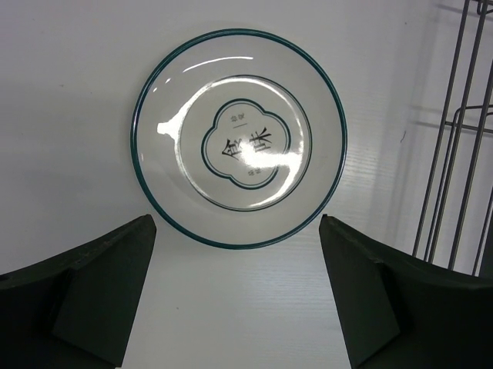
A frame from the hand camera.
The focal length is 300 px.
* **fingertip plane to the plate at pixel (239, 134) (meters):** 0.120
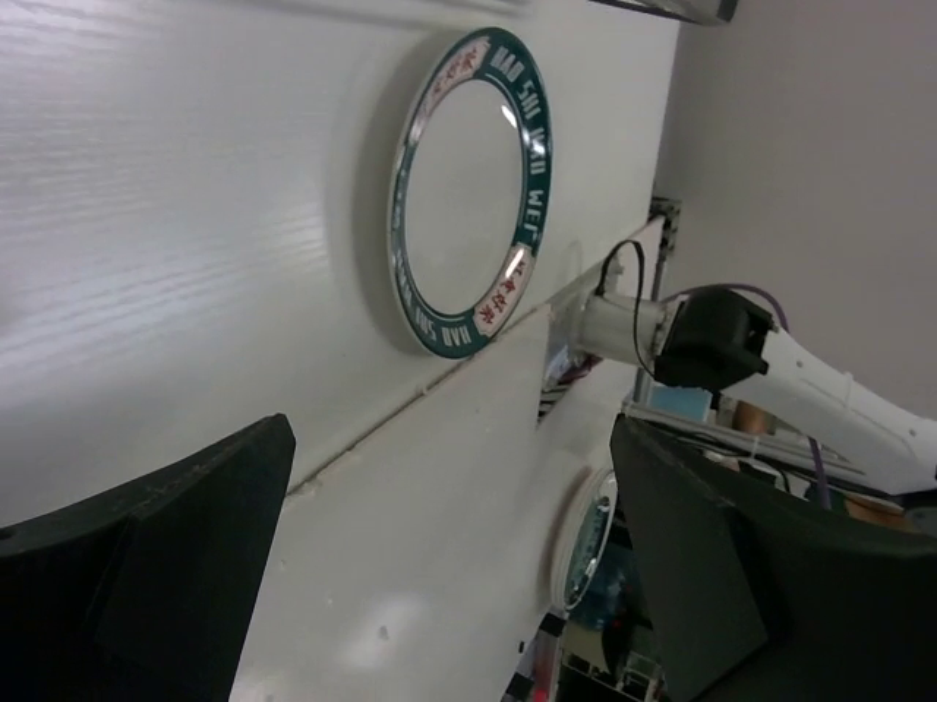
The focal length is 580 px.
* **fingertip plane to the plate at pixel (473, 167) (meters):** 0.208
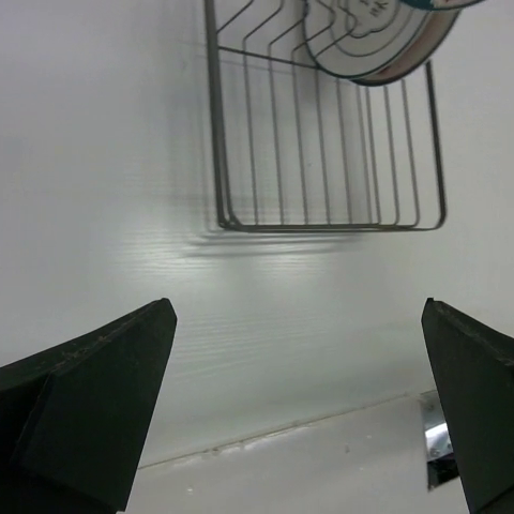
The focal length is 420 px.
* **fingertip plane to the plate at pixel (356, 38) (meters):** 0.408
